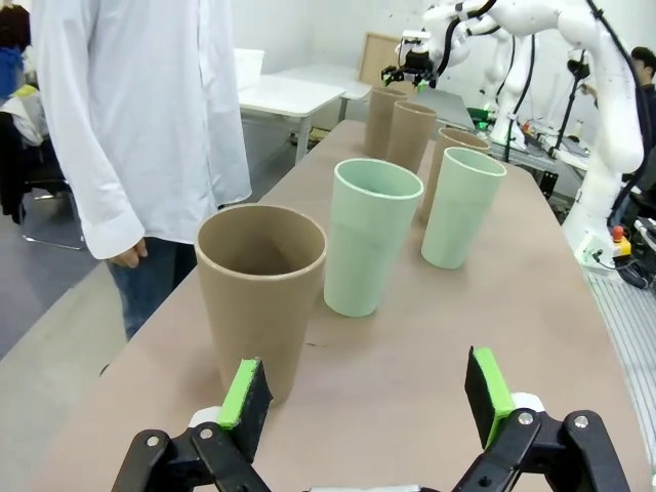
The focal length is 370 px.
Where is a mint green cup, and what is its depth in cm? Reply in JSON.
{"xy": [372, 240], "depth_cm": 34.5}
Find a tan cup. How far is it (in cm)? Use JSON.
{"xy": [260, 253], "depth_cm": 28.0}
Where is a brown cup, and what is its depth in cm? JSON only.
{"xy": [413, 122], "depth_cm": 65.9}
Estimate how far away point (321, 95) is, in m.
1.41
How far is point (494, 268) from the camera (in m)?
0.54
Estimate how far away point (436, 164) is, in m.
0.56
